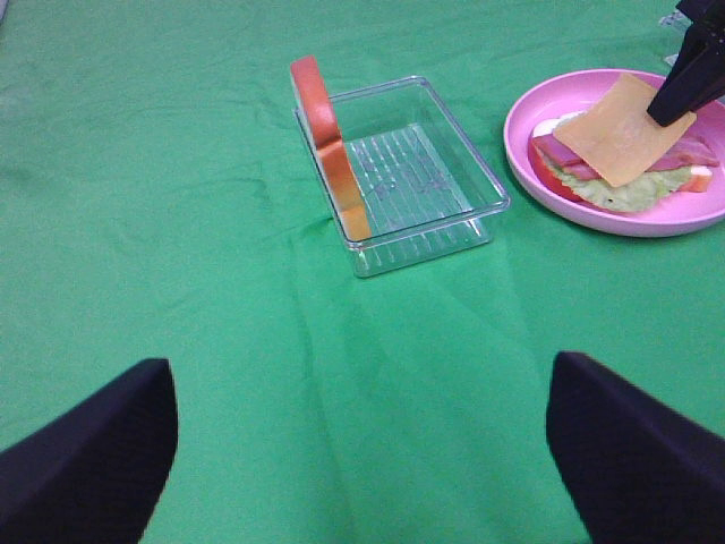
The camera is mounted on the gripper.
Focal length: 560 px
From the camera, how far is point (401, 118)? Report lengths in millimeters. 567 millimeters
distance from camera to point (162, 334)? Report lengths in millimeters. 428 millimeters
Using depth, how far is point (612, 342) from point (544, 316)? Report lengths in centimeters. 4.8 centimeters
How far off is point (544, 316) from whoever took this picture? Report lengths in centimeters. 41.6 centimeters
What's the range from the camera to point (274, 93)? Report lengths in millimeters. 631 millimeters
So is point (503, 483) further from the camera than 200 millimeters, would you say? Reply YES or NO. YES
